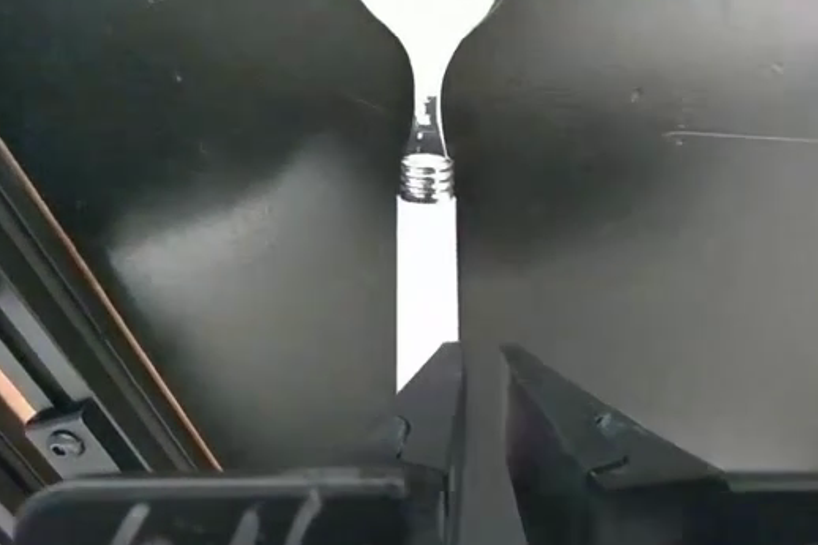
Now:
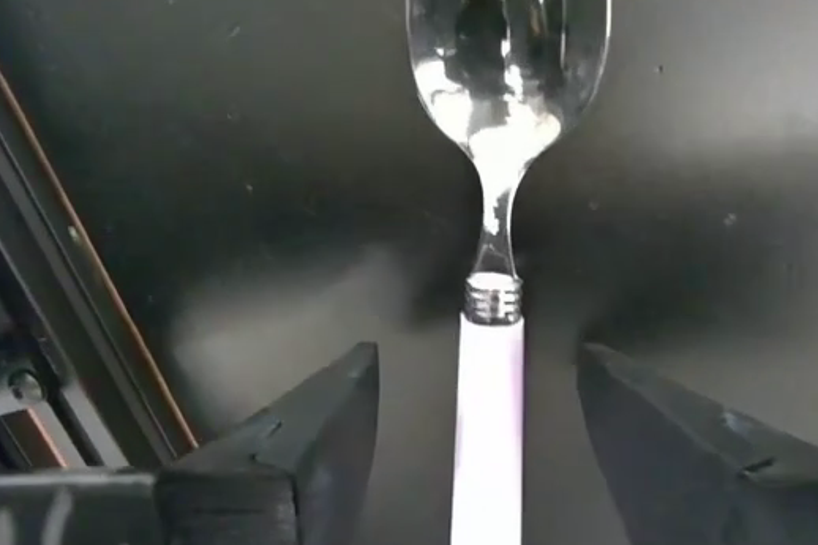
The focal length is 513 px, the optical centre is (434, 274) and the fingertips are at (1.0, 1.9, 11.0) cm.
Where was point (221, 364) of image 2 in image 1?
[164, 269]
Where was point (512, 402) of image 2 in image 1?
[449, 275]
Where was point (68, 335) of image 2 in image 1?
out of view
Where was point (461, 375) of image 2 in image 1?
[399, 253]
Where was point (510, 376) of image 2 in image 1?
[444, 250]
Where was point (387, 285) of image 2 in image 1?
[328, 174]
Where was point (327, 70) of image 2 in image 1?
out of view
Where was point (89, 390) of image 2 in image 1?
[24, 299]
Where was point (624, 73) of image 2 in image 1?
out of view
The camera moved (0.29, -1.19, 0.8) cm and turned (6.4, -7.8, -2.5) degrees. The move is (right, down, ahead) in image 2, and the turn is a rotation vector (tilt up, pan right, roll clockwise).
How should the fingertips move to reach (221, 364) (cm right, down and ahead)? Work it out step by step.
Same point in image 1: (164, 269)
Lens distortion: small
With the camera's turn undone = (164, 269) rotated by (-6.4, 7.8, 2.5) degrees = (246, 315)
Shift in y = 315 - 364 = -49 px
Pixels from centre = 315 - 274 = 41 px
Depth = (focal length * move down - pixels from centre * move ahead) / shift = (513 * (-1.19) - 41 * 0.8) / (-49) = (-610.47 - 32.8) / (-49) = -643.27 / (-49) = 13.1 cm
Right of the camera = (x - centre x) * depth / focal length = (221 - 434) * 13.1 / 513 = -5.4 cm
Down from the camera = (y - centre y) * depth / focal length = (364 - 274) * 13.1 / 513 = 2.3 cm
From the fingertips = (right, down, depth) - fingertips = (-5.4, 2.3, 13.1) - (1.0, 1.9, 11.0) = (-6.4, 0.4, 2.1) cm
Is that point where the fingertips would close? no
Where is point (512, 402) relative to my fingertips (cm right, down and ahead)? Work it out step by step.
Same point in image 1: (449, 275)
Lens distortion: small
With the camera's turn undone = (449, 275) rotated by (-6.4, 7.8, 2.5) degrees = (519, 335)
Shift in y = 335 - 402 = -67 px
Pixels from centre = 335 - 274 = 61 px
Depth = (focal length * move down - pixels from centre * move ahead) / shift = (513 * (-1.19) - 61 * 0.8) / (-67) = (-610.47 - 48.8) / (-67) = -659.27 / (-67) = 9.8 cm
Right of the camera = (x - centre x) * depth / focal length = (512 - 434) * 9.8 / 513 = 1.5 cm
Down from the camera = (y - centre y) * depth / focal length = (402 - 274) * 9.8 / 513 = 2.4 cm
From the fingertips = (right, down, depth) - fingertips = (1.5, 2.4, 9.8) - (1.0, 1.9, 11.0) = (0.5, 0.5, -1.2) cm
Is that point where the fingertips would close? yes
